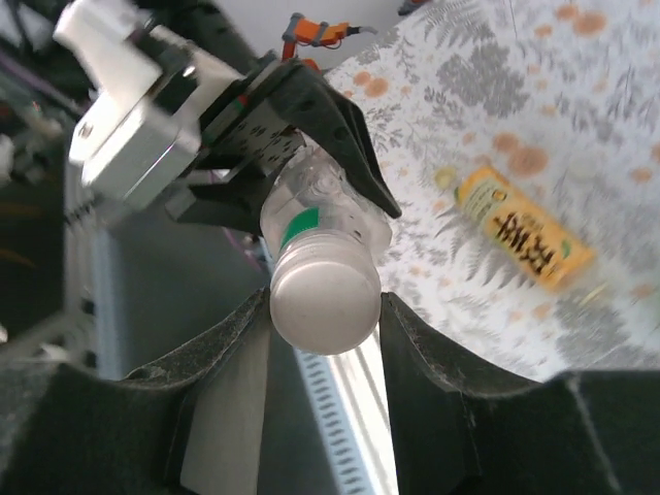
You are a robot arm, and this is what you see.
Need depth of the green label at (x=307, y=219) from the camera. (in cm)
I'd estimate 18.0cm.

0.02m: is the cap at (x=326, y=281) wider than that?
Yes

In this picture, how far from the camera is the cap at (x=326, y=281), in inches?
Its depth is about 5.4in.

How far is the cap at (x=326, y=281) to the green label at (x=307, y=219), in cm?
approx 5.0cm

